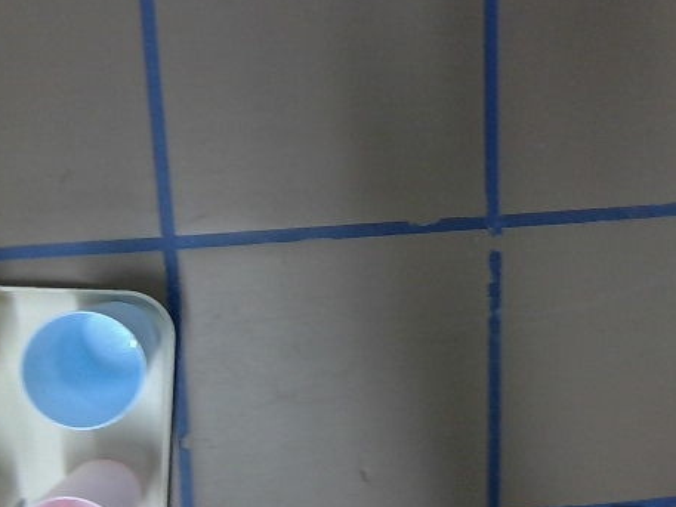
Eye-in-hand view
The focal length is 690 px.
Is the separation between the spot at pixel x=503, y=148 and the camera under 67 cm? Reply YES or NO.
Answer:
YES
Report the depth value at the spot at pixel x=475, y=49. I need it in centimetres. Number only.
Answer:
49
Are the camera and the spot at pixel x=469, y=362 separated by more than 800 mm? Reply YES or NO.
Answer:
NO
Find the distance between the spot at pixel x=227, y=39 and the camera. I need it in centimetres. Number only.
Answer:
48
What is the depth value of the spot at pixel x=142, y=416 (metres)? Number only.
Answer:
0.51
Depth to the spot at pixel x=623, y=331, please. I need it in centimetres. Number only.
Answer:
53
